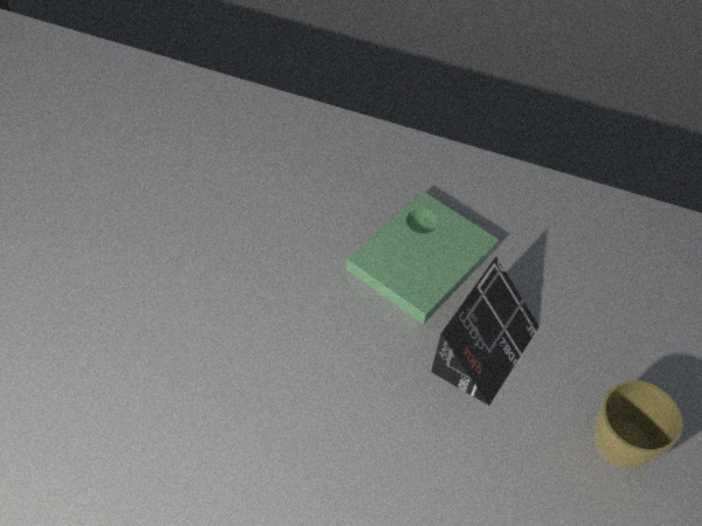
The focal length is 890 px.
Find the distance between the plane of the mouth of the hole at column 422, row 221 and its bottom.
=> 1.0 cm
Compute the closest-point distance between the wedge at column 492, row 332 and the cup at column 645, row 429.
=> 7.3 cm
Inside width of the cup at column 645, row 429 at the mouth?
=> 5.1 cm
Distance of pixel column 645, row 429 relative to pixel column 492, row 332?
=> 13.1 cm
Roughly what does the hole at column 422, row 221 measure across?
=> 2.7 cm
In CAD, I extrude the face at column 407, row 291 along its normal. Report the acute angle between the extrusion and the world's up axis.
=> 1 degree
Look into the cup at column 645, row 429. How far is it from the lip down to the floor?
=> 4.2 cm
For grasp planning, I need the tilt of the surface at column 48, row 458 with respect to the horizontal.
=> 0 degrees
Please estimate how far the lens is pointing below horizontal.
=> 53 degrees
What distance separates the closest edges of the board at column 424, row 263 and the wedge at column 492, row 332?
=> 2.0 cm
